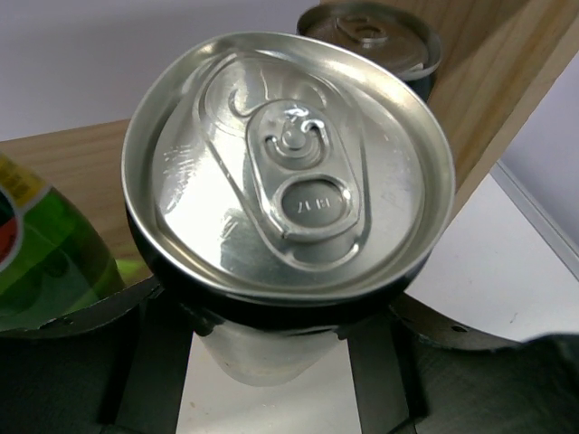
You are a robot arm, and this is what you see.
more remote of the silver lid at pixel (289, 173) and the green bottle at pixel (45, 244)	the green bottle
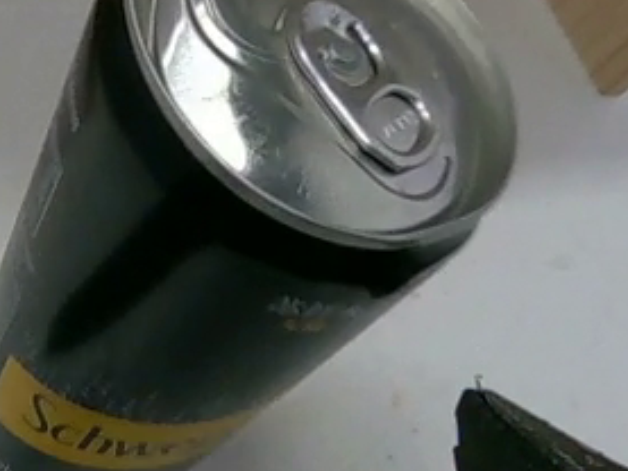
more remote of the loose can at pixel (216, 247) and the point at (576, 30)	the point at (576, 30)
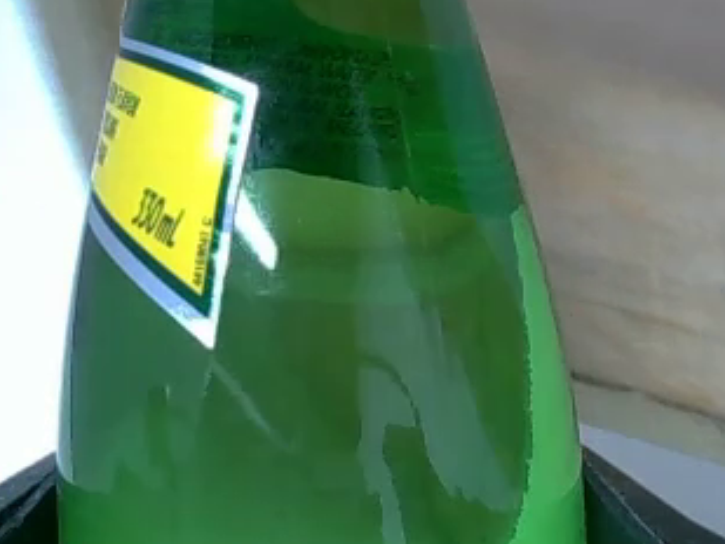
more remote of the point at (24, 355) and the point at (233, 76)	the point at (24, 355)
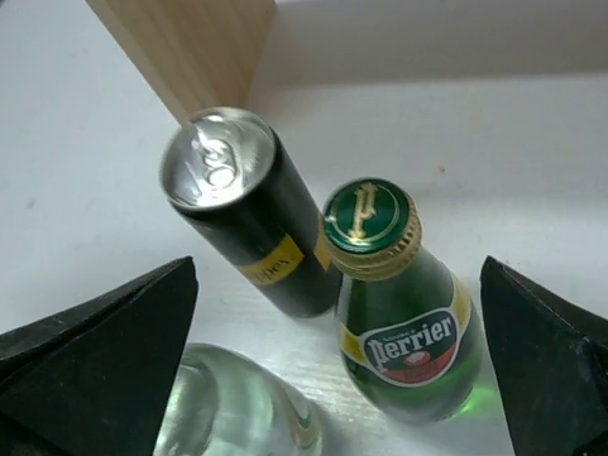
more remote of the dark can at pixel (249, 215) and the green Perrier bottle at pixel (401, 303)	the dark can
